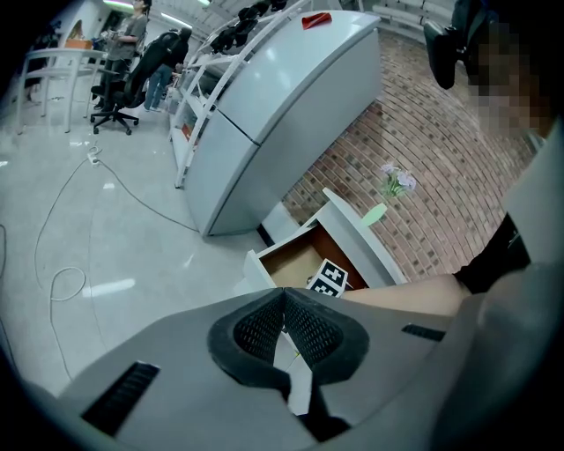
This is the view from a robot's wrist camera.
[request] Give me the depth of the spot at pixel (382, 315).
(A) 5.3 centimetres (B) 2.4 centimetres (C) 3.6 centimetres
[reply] (A) 5.3 centimetres
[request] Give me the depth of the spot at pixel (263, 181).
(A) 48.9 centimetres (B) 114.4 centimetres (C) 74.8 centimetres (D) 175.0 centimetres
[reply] (C) 74.8 centimetres
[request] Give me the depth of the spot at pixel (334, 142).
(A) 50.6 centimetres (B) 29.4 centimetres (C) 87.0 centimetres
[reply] (C) 87.0 centimetres
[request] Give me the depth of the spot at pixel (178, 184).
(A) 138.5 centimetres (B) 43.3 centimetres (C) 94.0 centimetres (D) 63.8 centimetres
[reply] (C) 94.0 centimetres
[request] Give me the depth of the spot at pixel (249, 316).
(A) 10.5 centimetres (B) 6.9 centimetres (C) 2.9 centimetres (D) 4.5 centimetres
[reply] (B) 6.9 centimetres
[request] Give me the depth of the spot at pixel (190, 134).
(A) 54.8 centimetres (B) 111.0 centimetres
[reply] (B) 111.0 centimetres
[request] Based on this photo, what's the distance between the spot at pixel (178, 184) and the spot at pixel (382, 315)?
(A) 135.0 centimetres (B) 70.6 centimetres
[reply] (A) 135.0 centimetres
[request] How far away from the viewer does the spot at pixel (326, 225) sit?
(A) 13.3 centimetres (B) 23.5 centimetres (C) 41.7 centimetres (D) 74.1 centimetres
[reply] (C) 41.7 centimetres
